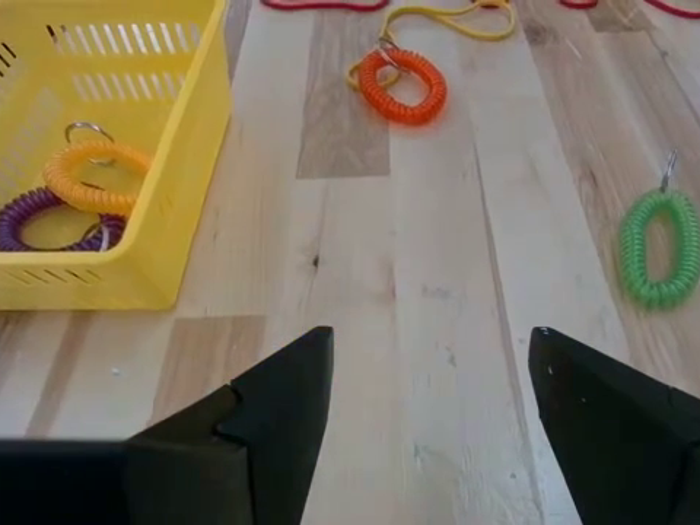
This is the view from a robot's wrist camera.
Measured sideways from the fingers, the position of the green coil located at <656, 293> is 4 inches right.
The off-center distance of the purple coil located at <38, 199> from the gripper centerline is 7 inches left.
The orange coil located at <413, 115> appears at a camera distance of 10 inches.
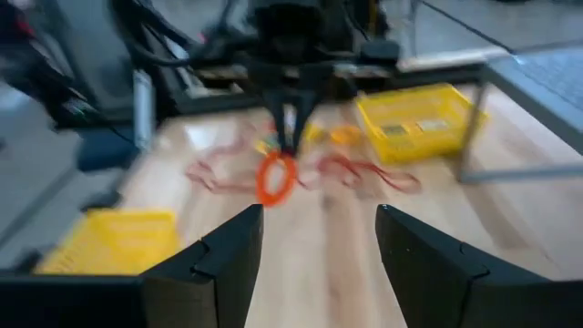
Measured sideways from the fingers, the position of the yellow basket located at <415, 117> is 8 inches right.
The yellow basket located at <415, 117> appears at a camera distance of 19 inches.
